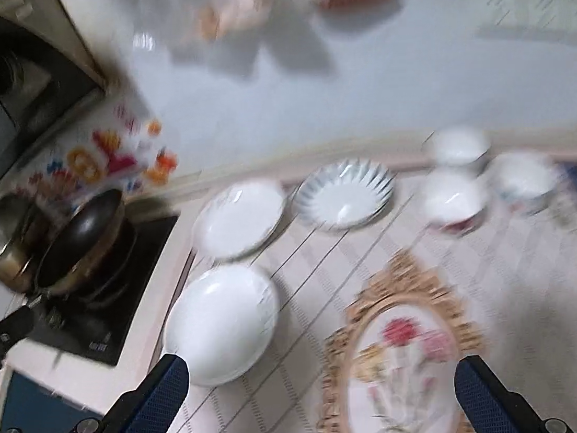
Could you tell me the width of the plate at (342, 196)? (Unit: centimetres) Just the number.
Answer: 19.1
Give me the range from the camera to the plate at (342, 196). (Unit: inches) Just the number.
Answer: 24.2
